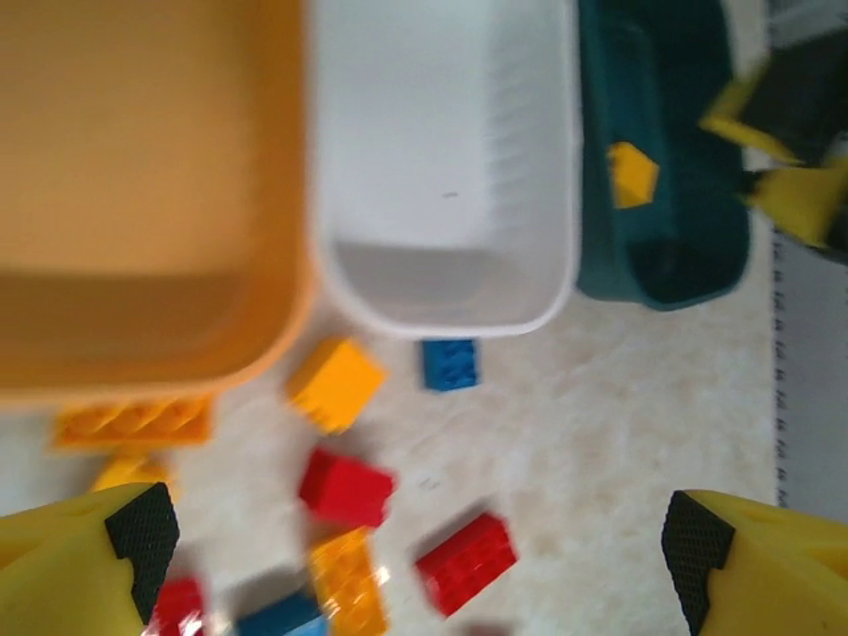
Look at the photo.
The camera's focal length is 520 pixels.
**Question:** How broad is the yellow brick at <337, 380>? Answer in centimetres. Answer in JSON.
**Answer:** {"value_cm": 4.3}

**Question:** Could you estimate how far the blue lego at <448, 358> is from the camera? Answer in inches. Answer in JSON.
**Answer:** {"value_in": 12.3}

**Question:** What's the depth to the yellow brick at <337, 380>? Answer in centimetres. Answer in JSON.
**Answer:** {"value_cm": 26.5}

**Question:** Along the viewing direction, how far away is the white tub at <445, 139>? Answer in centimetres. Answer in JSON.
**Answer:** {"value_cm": 33.4}

